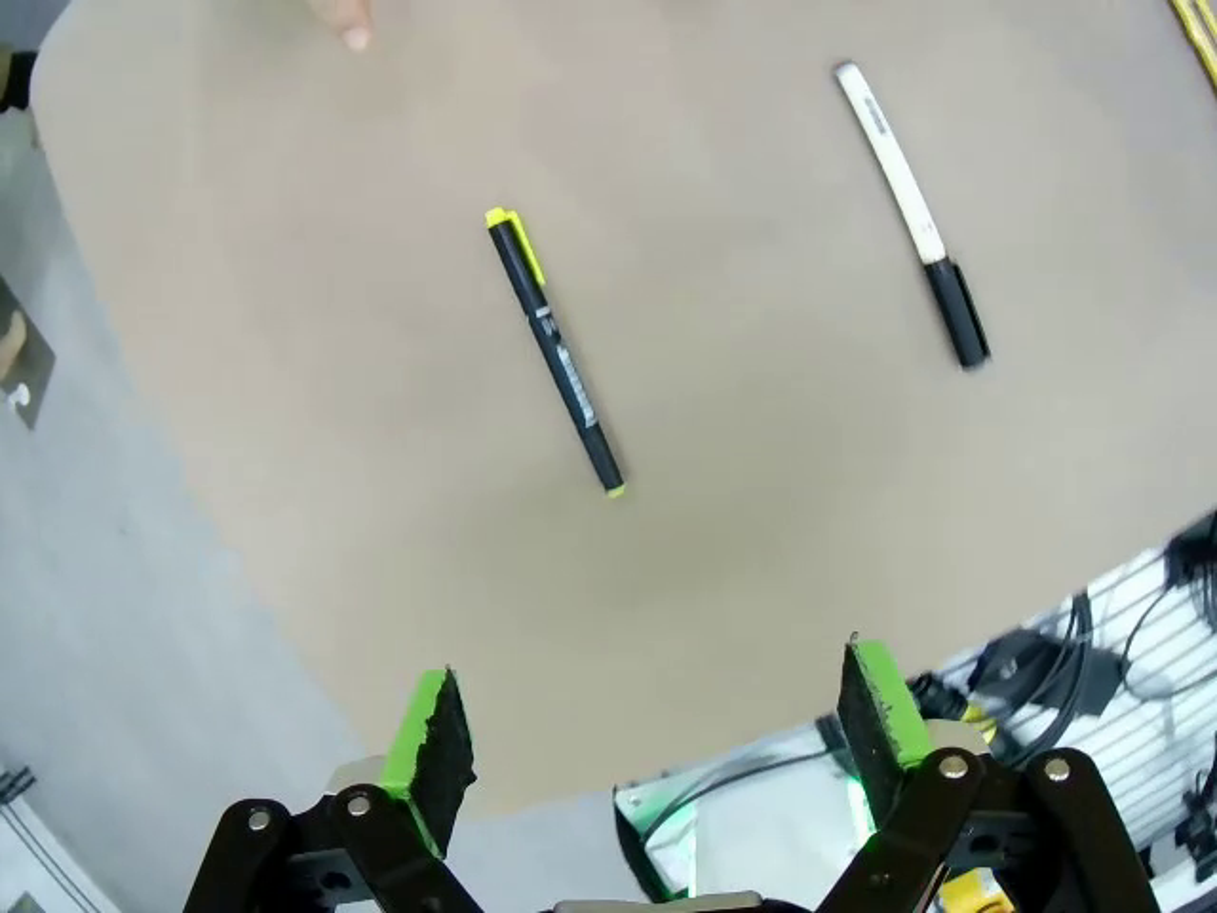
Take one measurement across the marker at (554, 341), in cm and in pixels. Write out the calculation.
Real span ~ 13.6 cm
Edge pixels: (497, 207), (619, 494)
Apparent span = sqrt((619 - 497)**2 + (494 - 207)**2) = 312 px
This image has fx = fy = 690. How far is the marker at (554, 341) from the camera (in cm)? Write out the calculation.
Distance = focal length * real span / apparent span = 690 * 13.6 / 312 = 30.1 cm
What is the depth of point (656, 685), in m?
0.341
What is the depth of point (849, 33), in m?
0.238
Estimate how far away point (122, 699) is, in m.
1.671
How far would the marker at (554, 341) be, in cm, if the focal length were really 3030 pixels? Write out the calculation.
Distance = focal length * real span / apparent span = 3030 * 13.6 / 312 = 132.1 cm
